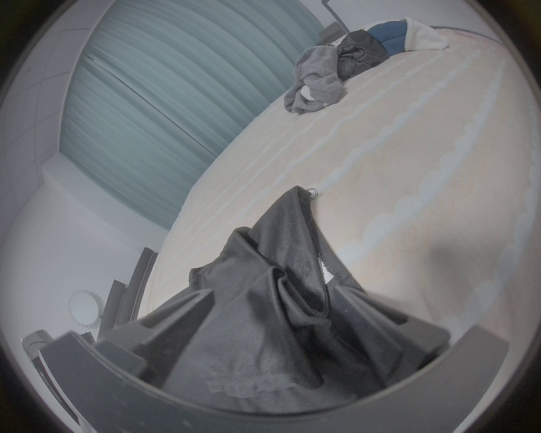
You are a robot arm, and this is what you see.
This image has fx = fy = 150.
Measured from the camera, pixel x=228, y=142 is 141.1 cm away.
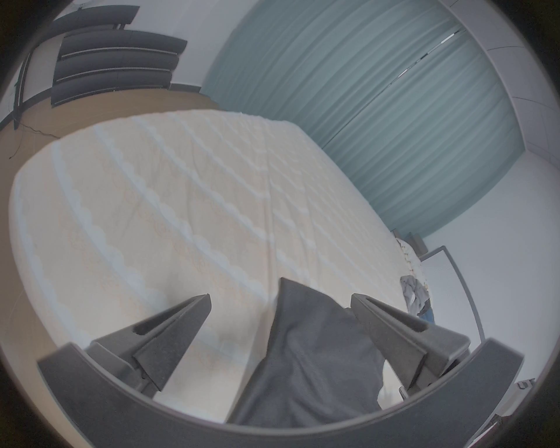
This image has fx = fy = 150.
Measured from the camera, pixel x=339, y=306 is 22.4 cm away.
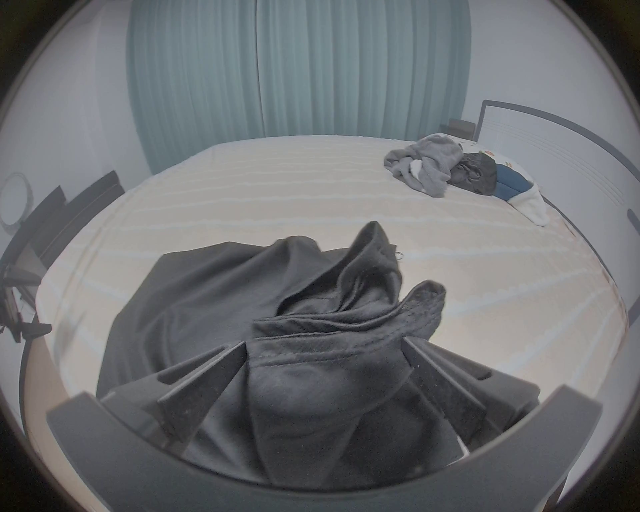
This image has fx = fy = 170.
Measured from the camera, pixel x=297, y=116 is 116.9 cm away.
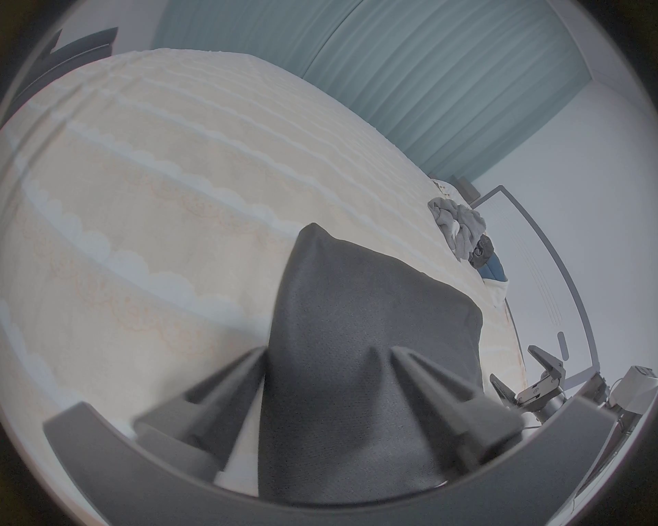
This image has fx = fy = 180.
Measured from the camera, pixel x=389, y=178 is 38.1 cm away.
